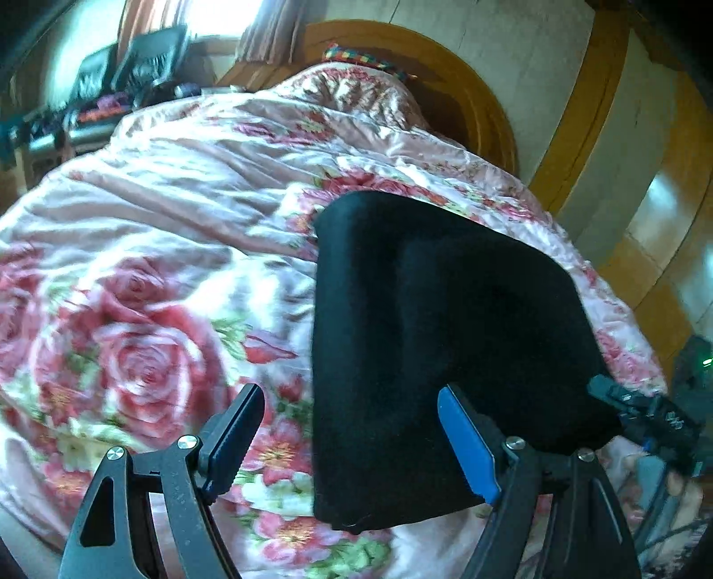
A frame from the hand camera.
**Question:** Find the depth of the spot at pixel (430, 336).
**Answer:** Approximately 135 millimetres

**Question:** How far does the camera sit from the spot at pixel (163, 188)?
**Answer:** Approximately 210 millimetres

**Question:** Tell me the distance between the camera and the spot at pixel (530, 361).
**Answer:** Approximately 134 millimetres

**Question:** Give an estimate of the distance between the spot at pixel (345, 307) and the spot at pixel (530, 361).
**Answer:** Approximately 114 millimetres

